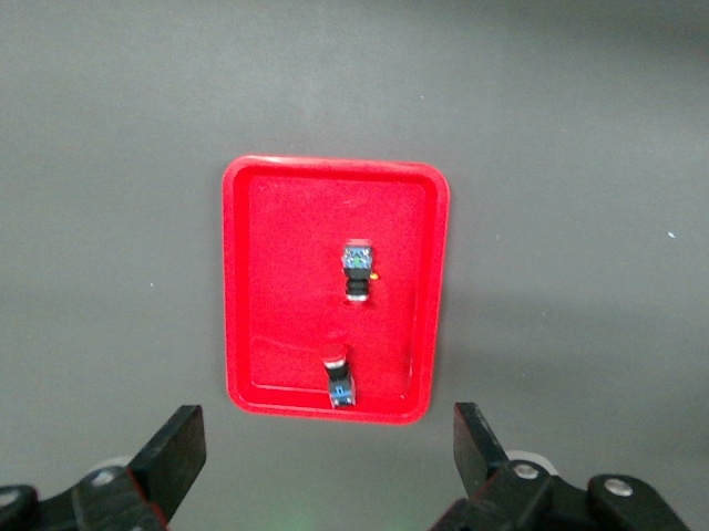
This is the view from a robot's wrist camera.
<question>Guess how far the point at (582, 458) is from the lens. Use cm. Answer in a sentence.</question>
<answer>From where the picture was taken, the point at (582, 458) is about 58.6 cm away.</answer>
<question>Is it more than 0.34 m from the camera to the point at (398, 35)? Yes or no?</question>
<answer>yes</answer>
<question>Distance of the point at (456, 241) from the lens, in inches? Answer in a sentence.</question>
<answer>Measured from the camera, the point at (456, 241) is 20.9 in away.</answer>
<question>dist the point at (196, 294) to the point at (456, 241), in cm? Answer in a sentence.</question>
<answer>The point at (456, 241) lies at a distance from the point at (196, 294) of about 34.4 cm.</answer>
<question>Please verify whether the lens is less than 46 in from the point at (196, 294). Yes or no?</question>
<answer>yes</answer>
